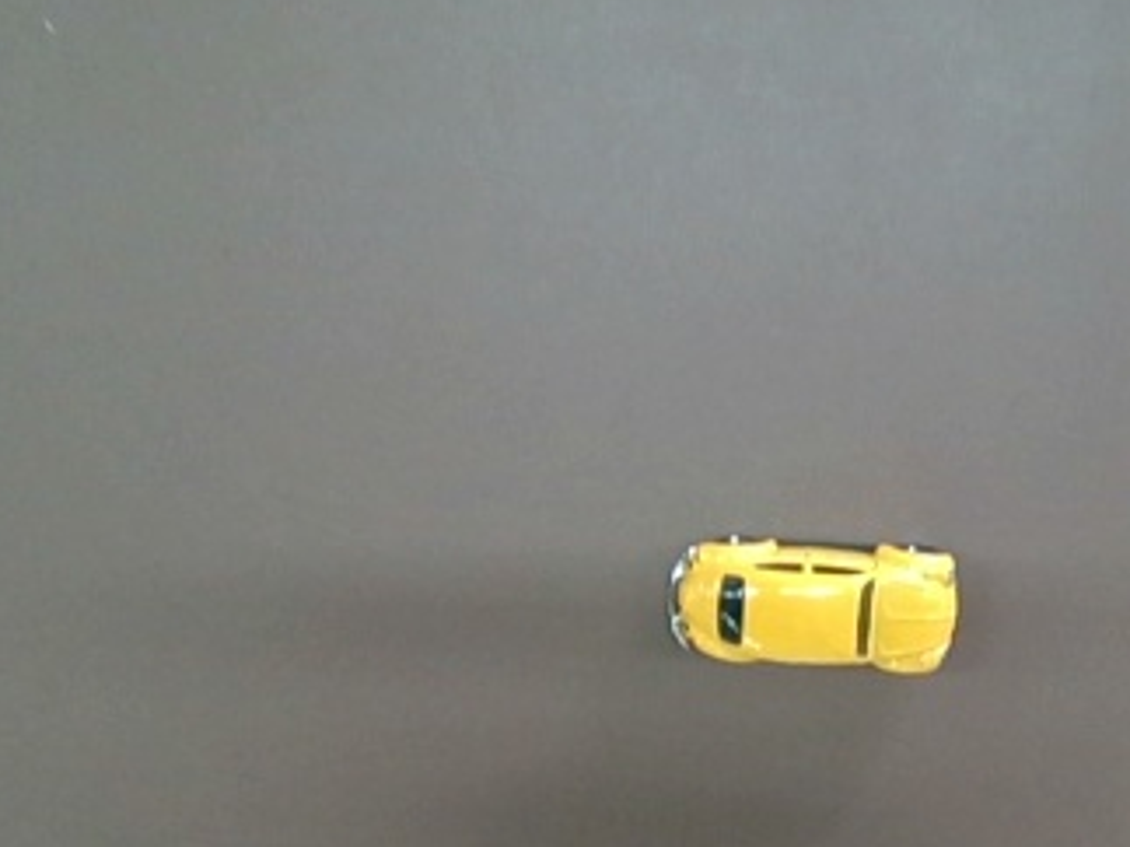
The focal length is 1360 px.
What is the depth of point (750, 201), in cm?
50.2
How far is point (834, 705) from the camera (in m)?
0.55
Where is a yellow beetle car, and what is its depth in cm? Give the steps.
Location: (750, 600)
Edge pixels: (669, 594), (955, 613)
Size in pixels = √((955 - 669)² + (613 - 594)²) = 287 px
Actual size ≈ 10.9 cm
Distance = focal length · actual size / size in pixels = 1360 · 10.9 / 287 = 51.7 cm
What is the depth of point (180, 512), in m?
0.53
